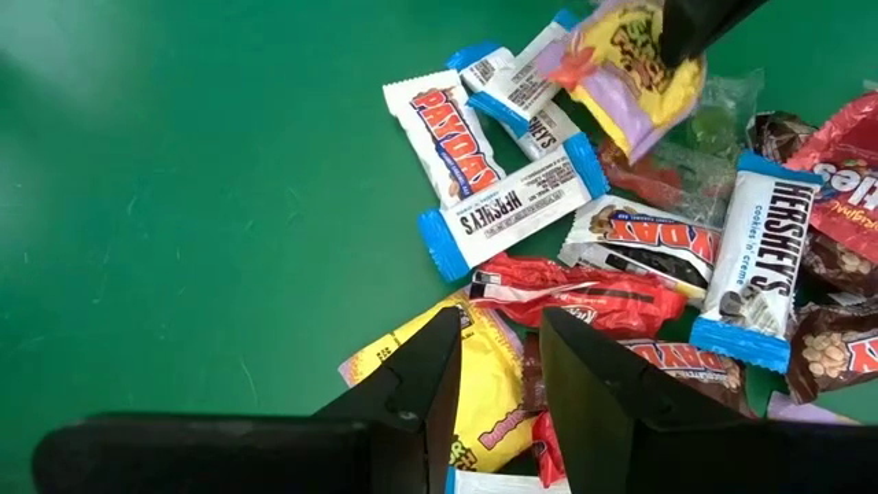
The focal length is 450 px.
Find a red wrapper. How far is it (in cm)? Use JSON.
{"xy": [623, 302], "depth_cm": 19.4}
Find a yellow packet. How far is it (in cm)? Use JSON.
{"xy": [491, 424], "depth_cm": 18.9}
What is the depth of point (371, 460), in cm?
3.9
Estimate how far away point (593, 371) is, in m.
0.071
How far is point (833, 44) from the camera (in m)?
0.245
